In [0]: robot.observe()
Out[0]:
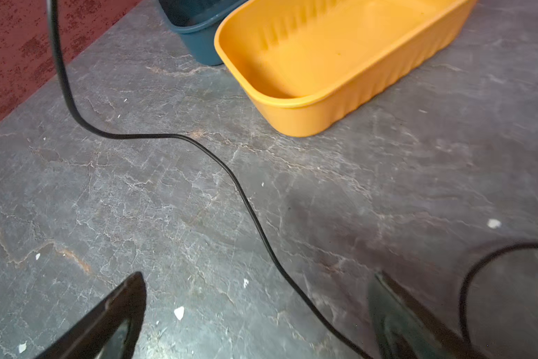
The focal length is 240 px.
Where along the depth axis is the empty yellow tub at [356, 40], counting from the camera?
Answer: Around 0.278 m
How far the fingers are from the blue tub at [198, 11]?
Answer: Around 0.421 m
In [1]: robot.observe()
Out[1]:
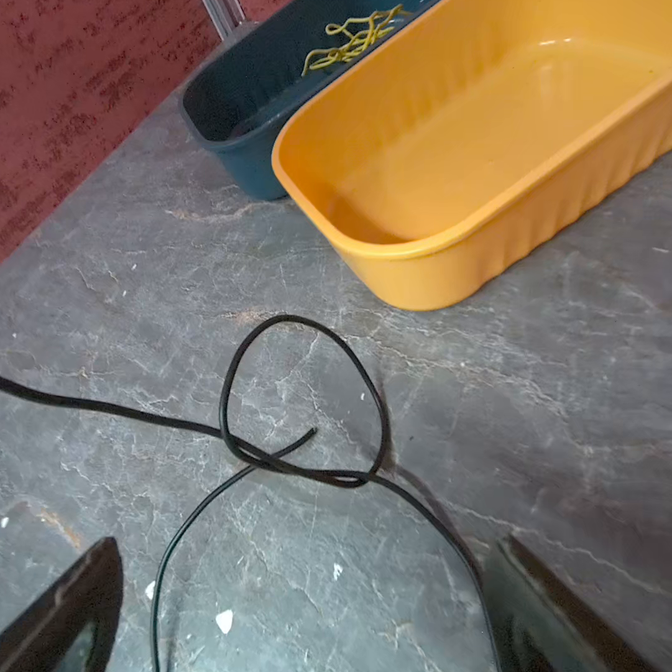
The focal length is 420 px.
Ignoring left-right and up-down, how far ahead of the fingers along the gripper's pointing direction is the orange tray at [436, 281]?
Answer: Around 0.131 m
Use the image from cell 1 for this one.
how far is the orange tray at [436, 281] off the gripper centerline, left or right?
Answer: Right: 0.071 m
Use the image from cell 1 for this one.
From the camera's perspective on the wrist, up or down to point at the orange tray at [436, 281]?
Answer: Up
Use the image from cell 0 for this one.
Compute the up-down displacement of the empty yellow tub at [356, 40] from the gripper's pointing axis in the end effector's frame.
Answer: Up: 0.073 m
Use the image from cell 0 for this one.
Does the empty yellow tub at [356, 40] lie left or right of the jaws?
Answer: Right
